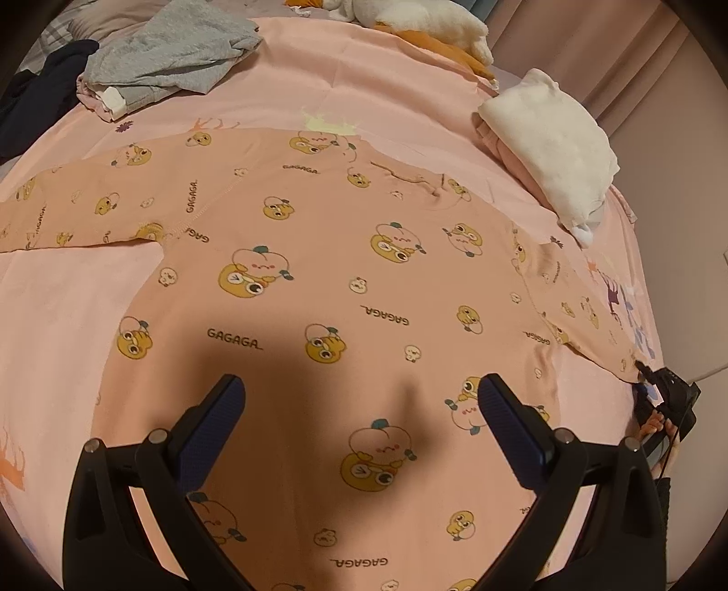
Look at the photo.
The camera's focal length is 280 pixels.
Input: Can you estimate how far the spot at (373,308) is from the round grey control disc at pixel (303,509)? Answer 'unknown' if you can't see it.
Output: unknown
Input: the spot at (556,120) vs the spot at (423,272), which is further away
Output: the spot at (556,120)
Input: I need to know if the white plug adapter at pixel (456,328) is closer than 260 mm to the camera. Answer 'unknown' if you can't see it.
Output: unknown
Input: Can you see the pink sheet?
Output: yes
